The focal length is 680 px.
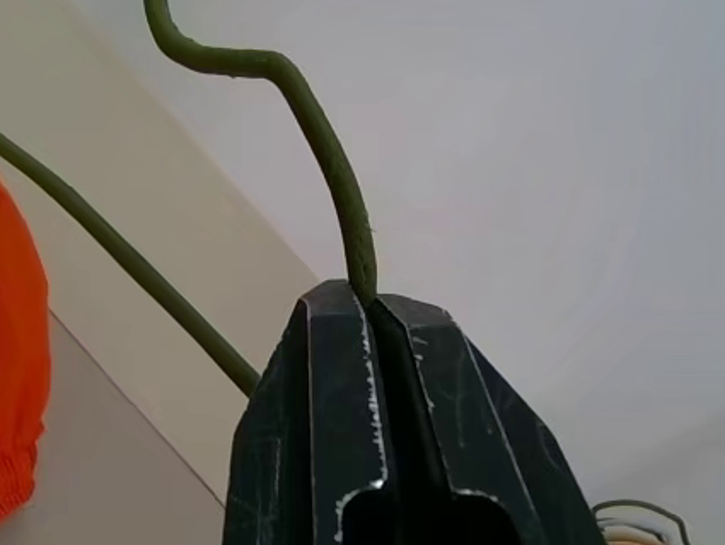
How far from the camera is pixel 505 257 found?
0.724 metres

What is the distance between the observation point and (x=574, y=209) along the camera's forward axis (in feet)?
2.304

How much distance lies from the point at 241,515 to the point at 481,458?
0.072ft

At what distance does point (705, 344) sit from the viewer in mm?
710

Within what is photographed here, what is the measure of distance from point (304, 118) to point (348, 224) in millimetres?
18

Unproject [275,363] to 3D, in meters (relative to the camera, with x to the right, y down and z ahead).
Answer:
(-0.010, 0.010, 0.074)

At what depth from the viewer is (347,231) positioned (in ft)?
0.312

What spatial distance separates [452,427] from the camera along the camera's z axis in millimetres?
64

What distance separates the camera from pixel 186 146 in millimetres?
612

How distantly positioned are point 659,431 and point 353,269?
2.424 ft

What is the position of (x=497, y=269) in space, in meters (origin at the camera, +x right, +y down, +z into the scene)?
(0.142, -0.004, 0.728)

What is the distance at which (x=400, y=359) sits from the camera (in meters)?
0.073

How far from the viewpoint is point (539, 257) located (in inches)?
28.28

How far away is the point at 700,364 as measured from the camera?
0.715 metres

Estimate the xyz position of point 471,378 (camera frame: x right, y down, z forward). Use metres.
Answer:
(0.011, 0.011, 0.070)
